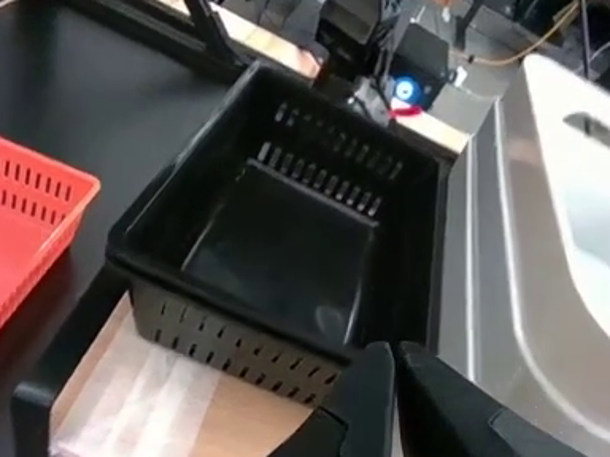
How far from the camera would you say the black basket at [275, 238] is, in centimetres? 27 cm.
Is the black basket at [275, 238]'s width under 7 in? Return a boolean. True
